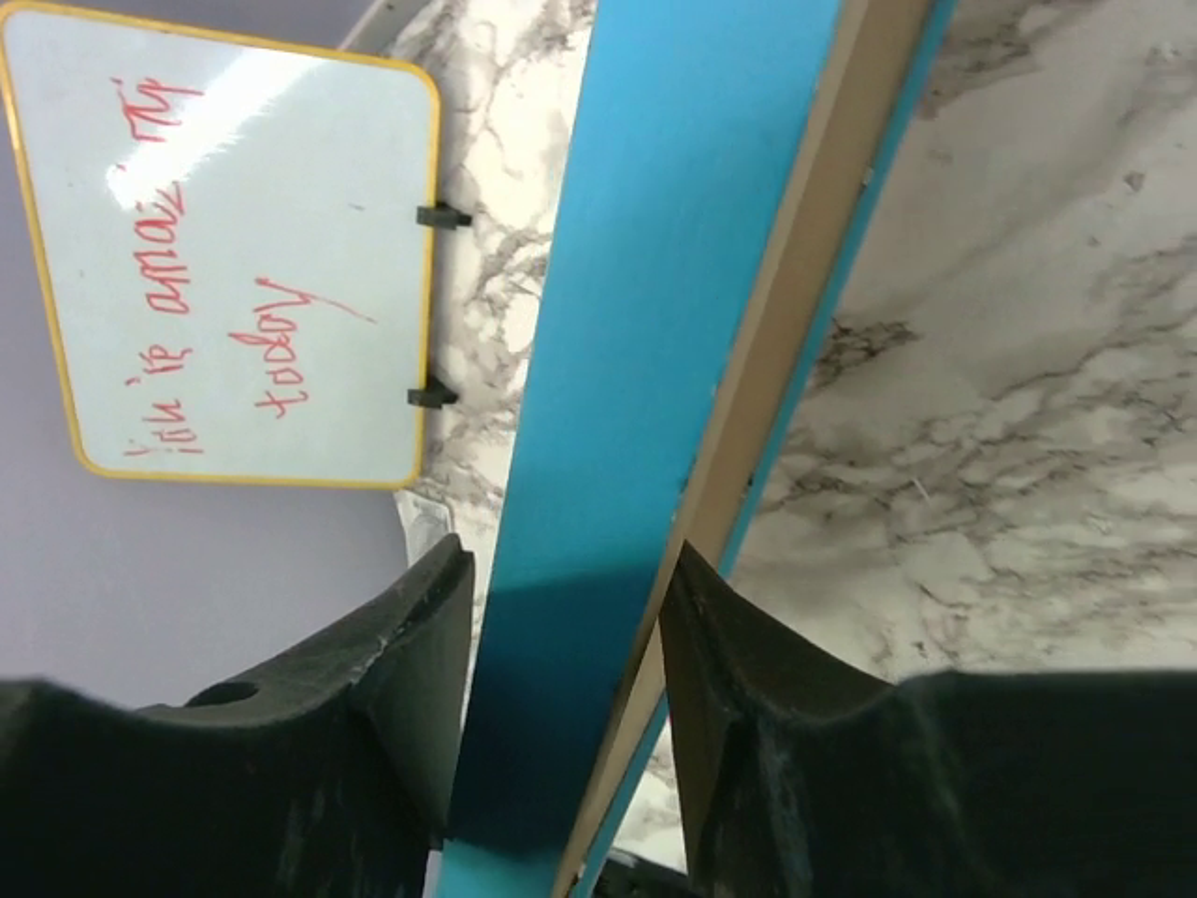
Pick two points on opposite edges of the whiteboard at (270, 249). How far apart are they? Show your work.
True span ≈ 27.9 cm
Edge pixels: (34, 238), (430, 257)
Apparent span = sqrt((430 - 34)^2 + (257 - 238)^2) = 396 px
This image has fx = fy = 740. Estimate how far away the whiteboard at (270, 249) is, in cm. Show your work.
Depth = focal length * true span / apparent span = 740 * 27.9 / 396 = 52.1 cm
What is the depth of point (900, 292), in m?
0.36
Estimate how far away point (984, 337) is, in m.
0.34
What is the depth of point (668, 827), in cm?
58.6
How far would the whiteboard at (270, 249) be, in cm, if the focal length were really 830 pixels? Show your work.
Depth = focal length * true span / apparent span = 830 * 27.9 / 396 = 58.5 cm
